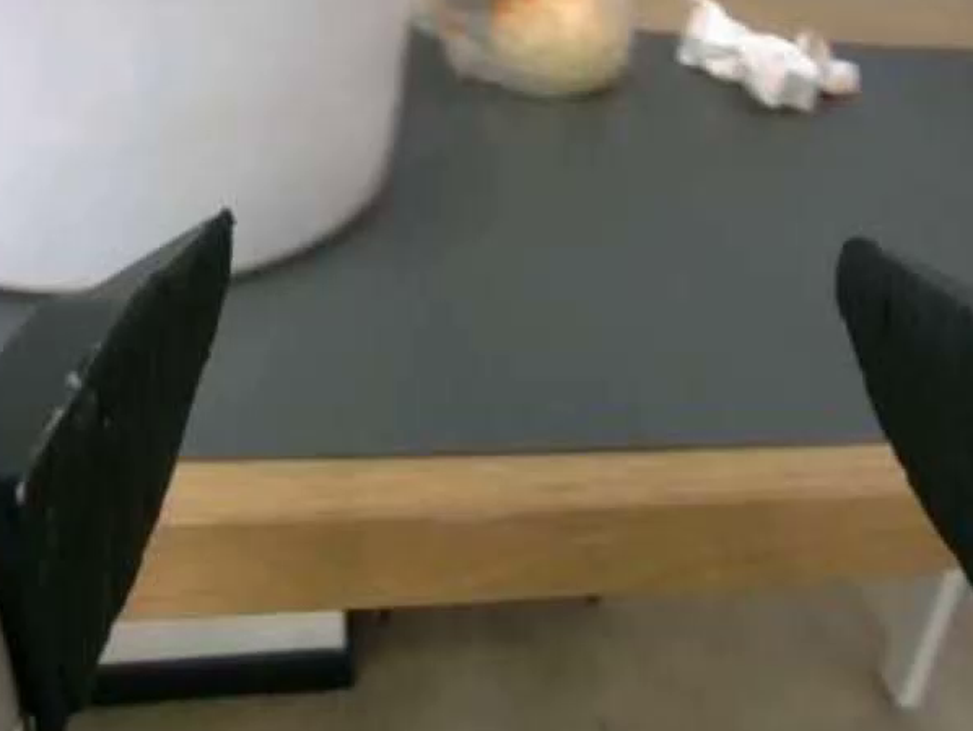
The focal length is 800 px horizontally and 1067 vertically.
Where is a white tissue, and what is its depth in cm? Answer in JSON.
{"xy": [783, 75], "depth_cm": 43.8}
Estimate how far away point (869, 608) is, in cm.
129.6
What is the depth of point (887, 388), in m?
0.117
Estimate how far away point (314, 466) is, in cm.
18.8
